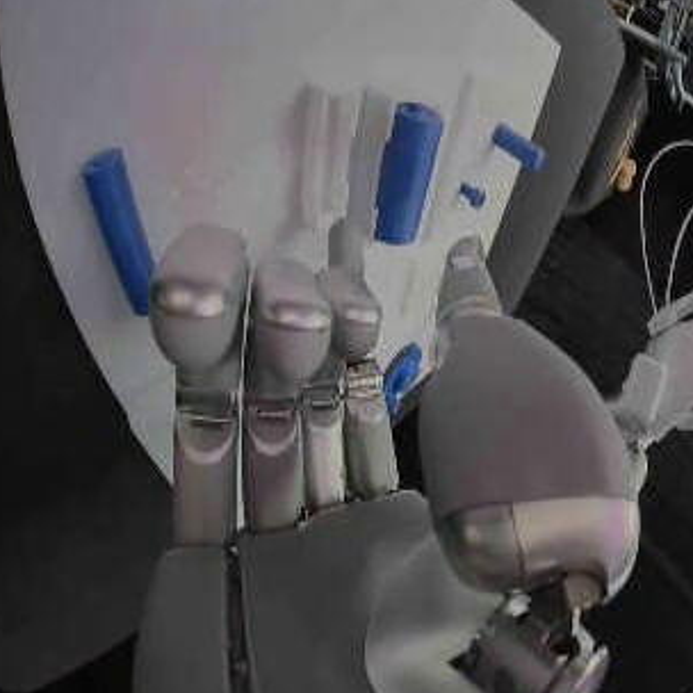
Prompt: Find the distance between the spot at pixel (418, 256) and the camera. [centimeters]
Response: 23.5 cm or so.

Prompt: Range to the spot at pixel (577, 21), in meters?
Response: That's 0.180 m.

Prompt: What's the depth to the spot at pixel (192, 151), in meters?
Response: I'd estimate 0.098 m.

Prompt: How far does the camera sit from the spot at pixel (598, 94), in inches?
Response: That's 13.0 in.

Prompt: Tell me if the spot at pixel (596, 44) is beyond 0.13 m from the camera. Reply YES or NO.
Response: YES.

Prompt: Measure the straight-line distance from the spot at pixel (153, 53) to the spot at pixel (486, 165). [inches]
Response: About 9.4 in.

